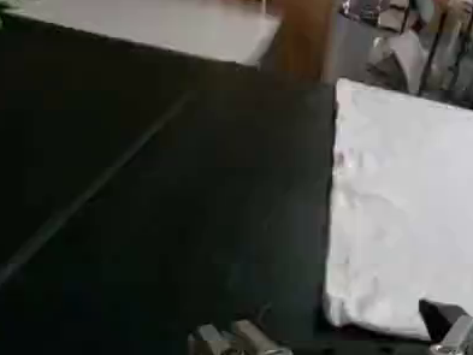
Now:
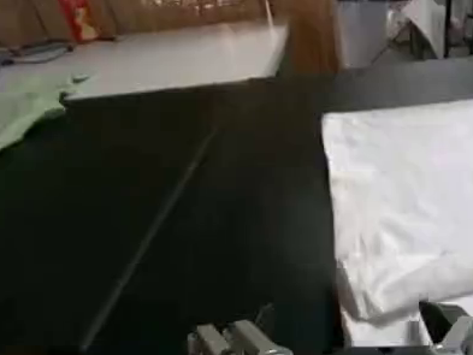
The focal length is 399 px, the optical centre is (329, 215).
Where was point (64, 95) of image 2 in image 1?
[3, 7]
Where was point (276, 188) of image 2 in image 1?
[232, 194]
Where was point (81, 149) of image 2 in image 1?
[6, 78]
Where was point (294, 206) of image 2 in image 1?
[248, 221]
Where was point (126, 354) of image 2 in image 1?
out of view
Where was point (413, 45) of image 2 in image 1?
[391, 77]
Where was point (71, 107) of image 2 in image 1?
[9, 24]
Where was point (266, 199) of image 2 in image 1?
[218, 204]
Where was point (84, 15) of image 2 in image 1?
out of view
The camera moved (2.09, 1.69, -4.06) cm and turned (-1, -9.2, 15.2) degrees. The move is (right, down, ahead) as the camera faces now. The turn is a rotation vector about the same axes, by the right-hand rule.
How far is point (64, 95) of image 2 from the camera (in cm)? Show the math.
Match in image 1: (3, 7)
Lens distortion: small
With the camera's turn undone = (3, 7) rotated by (1, 9.2, -15.2) degrees = (59, 98)
Disparity in x = 59 - 64 = -5 px, too small to triangulate
Depth by eye ≈ 69.7 cm
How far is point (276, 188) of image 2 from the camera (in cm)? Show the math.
Match in image 1: (232, 194)
Lens distortion: small
With the camera's turn undone = (232, 194) rotated by (1, 9.2, -15.2) degrees = (294, 205)
Disparity in x = 294 - 276 = 18 px
Pixels from centre = 294 - 329 = -35 px
Depth = (focal length · move right - pixels from centre · move ahead) / disparity = (399 · 2.09 - (-35) · (-4.06)) / 18 = (833.91 - 142.1) / 18 = 691.81 / 18 = 38.4 cm
